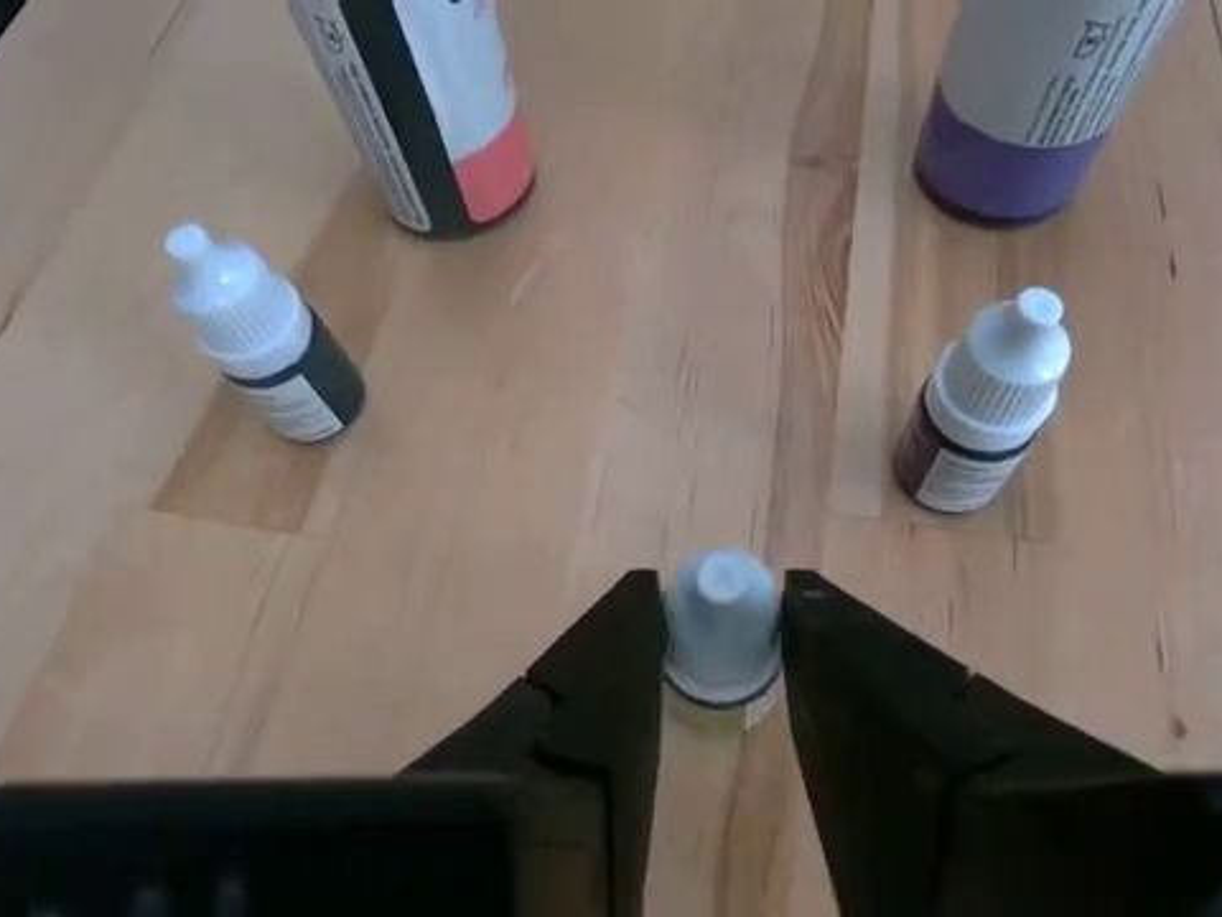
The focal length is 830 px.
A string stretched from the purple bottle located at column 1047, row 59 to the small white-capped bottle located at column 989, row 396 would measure 0.064 m.
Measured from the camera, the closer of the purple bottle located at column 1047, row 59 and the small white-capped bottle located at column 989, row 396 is the small white-capped bottle.
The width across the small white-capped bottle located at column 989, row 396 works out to 0.017 m.
